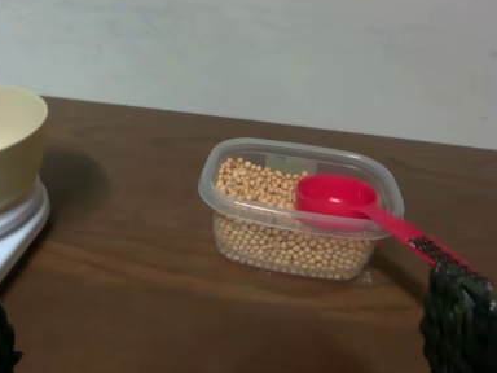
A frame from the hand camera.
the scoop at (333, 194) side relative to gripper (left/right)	right
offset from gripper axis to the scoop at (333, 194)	right 10 centimeters, down 9 centimeters
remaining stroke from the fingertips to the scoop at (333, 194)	24 centimeters
